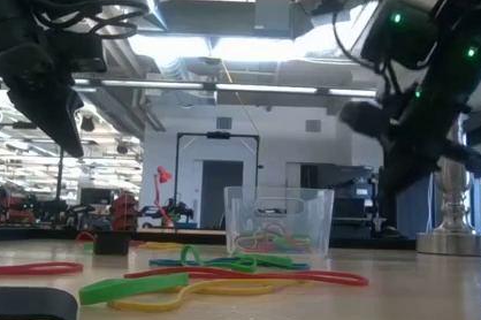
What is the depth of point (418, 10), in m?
0.403
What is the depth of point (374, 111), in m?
0.441
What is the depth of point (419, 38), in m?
0.394
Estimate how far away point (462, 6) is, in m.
0.382
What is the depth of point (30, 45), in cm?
34.3
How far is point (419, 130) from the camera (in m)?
0.419
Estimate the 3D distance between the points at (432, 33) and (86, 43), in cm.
37.3
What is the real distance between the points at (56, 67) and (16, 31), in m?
0.082
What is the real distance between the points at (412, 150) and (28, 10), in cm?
47.9
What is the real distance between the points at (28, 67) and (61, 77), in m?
0.111
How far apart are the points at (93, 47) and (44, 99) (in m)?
0.079
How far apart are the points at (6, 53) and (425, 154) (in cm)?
45.1
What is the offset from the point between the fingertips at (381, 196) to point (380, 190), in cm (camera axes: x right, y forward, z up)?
-0.4, -0.6, 0.8
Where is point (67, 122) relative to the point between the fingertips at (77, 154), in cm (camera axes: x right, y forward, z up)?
-0.5, -1.5, 3.5
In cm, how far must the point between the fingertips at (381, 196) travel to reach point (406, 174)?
4.7
